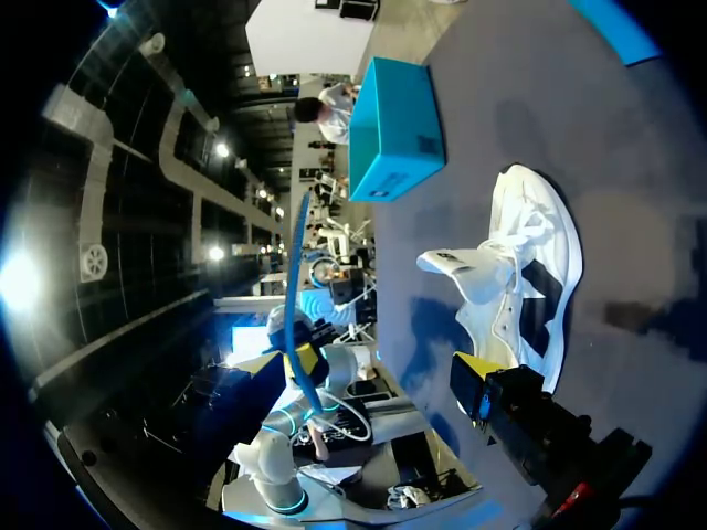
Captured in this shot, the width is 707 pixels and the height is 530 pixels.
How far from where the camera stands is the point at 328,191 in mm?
6540

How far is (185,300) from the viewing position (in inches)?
181.70

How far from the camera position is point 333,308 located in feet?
10.702

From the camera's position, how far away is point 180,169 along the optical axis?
13.277 ft

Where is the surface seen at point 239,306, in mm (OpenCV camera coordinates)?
(-3783, 1019, 5997)

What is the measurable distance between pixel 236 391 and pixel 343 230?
3549 millimetres

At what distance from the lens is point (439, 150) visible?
1.358 feet

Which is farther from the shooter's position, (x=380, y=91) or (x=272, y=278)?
(x=272, y=278)

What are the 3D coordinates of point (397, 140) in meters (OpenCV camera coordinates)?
(0.054, -0.250, 0.392)

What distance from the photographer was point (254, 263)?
707.1 cm

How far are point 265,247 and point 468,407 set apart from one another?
8.083m

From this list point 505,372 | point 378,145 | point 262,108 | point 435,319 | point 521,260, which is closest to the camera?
point 505,372

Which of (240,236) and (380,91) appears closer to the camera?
(380,91)

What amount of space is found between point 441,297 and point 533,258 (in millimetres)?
308

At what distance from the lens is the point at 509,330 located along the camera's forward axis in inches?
6.91

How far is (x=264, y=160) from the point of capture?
722.3 cm

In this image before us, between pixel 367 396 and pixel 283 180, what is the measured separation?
7.413 meters

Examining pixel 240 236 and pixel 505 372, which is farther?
pixel 240 236

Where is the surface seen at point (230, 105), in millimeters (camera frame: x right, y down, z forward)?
(-4688, -5637, 5313)

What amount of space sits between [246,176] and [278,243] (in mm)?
2824

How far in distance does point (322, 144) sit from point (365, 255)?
5510mm

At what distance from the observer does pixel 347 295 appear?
285.3cm

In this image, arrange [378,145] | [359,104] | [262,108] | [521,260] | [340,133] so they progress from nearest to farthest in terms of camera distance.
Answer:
[521,260], [359,104], [378,145], [340,133], [262,108]
